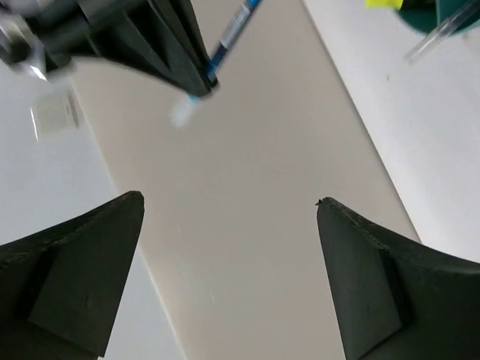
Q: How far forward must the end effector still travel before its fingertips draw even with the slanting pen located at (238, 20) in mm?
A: 128
